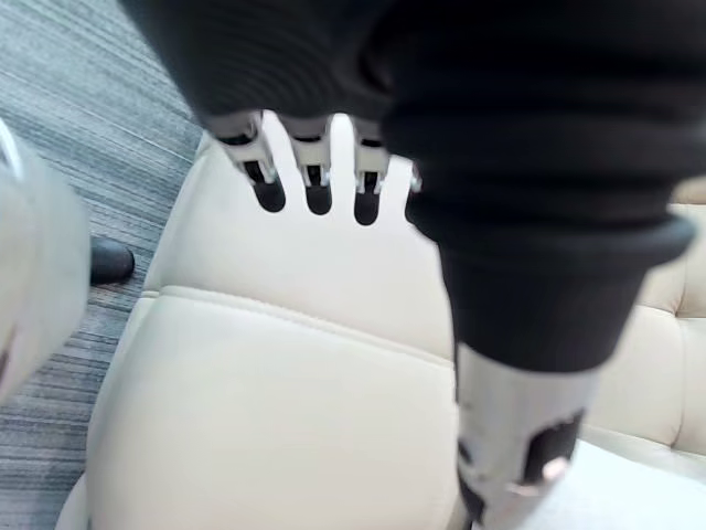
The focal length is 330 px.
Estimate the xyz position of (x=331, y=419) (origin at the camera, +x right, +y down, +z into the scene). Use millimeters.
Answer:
(-22, 102, 238)

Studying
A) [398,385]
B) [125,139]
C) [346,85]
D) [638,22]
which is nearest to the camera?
[638,22]

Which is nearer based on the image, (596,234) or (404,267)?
(596,234)

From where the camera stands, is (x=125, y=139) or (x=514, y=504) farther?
(x=125, y=139)

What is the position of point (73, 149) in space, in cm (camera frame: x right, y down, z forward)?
(-41.0, -17.9, 47.3)

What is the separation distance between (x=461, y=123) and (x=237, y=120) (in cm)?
7.0

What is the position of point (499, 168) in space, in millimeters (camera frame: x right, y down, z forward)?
(19, -15, 47)

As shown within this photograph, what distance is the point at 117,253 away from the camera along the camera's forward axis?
48.9cm

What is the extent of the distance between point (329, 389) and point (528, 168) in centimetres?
21.9

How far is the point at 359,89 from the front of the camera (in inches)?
2.43

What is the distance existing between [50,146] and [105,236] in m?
0.138

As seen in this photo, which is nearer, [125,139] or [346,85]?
[346,85]

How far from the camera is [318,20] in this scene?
0.047 metres

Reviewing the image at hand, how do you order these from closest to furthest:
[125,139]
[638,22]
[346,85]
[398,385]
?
[638,22] < [346,85] < [398,385] < [125,139]

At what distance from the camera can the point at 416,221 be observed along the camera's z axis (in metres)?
0.060

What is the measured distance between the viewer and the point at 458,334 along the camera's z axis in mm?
65

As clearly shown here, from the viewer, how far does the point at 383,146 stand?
0.191 ft

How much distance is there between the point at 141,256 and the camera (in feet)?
1.693

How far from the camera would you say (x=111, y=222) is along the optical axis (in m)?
0.494

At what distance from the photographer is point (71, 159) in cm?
47.1

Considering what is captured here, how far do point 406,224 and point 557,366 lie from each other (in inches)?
9.10

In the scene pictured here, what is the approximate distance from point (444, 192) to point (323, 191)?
125 millimetres
